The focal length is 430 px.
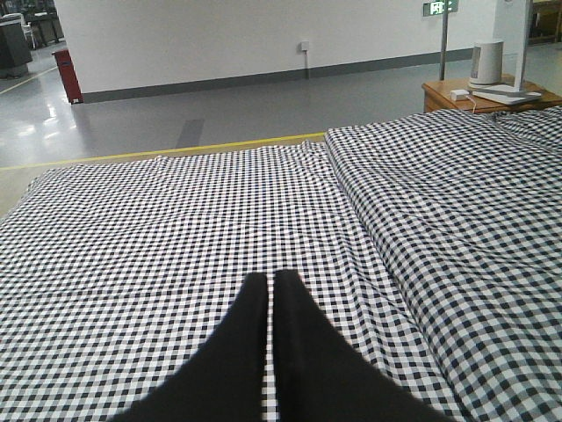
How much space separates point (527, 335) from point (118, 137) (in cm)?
340.3

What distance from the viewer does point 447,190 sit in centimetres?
95.7

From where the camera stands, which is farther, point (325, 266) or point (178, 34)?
point (178, 34)

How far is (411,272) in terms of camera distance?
746mm

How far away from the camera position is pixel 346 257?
2.947ft

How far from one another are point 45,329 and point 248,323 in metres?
0.864

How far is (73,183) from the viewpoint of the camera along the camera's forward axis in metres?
1.435

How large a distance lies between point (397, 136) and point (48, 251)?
982 mm

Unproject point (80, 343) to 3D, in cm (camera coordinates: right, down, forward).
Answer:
(-33.3, 26.0, 76.8)

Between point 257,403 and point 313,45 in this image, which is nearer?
point 257,403

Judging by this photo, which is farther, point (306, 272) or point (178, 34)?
point (178, 34)

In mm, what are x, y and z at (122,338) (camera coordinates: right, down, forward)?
(-260, 251, 766)

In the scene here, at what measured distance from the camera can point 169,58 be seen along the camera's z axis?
4.473 metres

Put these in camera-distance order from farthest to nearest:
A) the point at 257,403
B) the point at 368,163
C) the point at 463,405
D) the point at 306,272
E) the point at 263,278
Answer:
the point at 368,163 > the point at 306,272 > the point at 463,405 > the point at 263,278 > the point at 257,403

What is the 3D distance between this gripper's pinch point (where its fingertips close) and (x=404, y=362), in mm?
605

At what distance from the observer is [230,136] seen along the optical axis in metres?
3.248

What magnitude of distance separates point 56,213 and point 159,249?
0.430 m

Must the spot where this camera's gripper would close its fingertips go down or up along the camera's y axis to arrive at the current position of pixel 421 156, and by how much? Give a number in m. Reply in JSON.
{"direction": "up", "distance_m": 0.127}

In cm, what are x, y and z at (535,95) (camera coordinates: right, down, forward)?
(99.5, -37.4, 165.9)

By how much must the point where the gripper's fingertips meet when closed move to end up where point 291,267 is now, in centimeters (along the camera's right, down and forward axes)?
(4.0, 12.1, 77.1)

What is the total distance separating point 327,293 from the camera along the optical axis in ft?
2.652

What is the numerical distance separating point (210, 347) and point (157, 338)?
2.414ft

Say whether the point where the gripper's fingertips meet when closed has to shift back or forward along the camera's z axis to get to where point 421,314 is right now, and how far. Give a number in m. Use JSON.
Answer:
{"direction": "forward", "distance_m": 0.562}

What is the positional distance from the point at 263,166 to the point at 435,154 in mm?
507

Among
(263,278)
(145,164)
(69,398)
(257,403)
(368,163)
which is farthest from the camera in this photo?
(145,164)

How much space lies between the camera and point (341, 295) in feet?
2.620

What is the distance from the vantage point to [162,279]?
0.907 m
